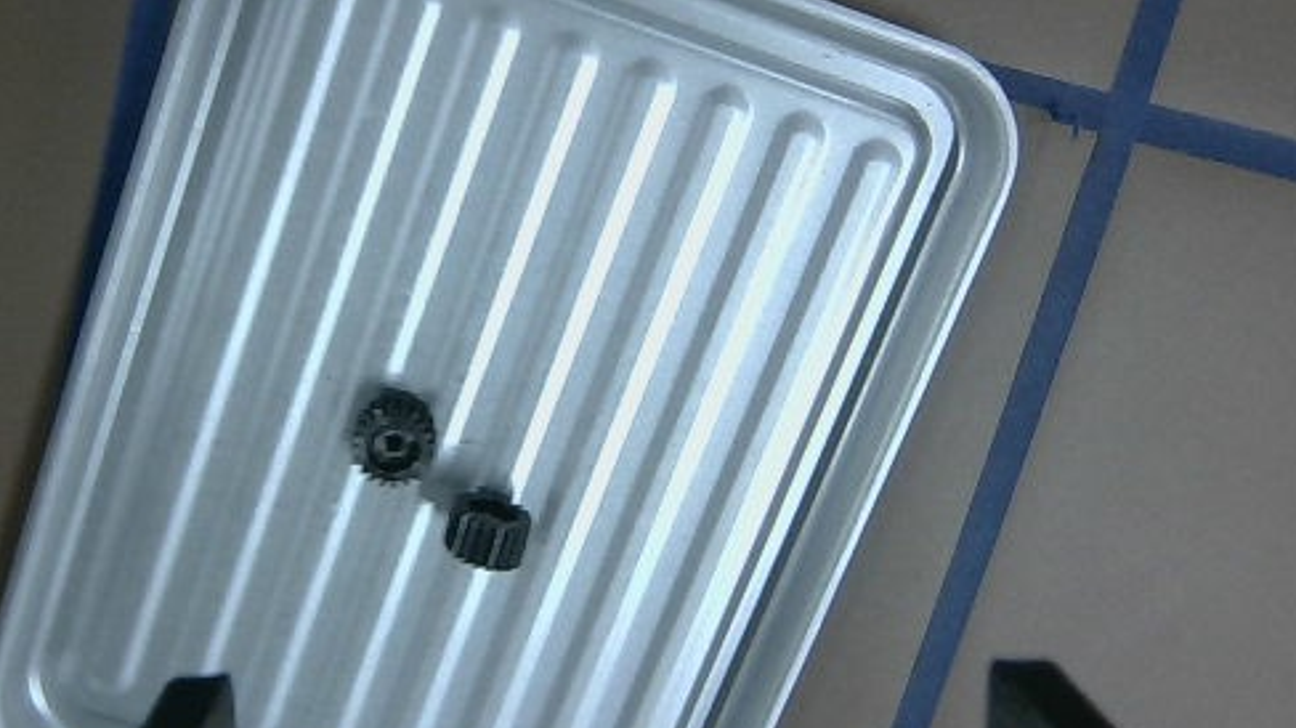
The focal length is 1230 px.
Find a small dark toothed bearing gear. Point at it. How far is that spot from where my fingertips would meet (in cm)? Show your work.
Where the fingertips would meet: pixel (606, 705), depth ≈ 16.0 cm
Small dark toothed bearing gear: pixel (391, 426), depth ≈ 30.2 cm
Ahead = object depth - fingertip depth = 30.2 - 16.0 = 14.2 cm
Right of the fingertips ≈ -4.3 cm
Down from the fingertips ≈ -1.5 cm
Total distance = sqrt(ahead^2 + right^2 + down^2) = sqrt(14.2^2 + (-4.3)^2 + (-1.5)^2) = 14.9 cm
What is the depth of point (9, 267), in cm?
30.4
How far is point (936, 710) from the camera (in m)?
0.34
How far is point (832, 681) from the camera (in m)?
0.34
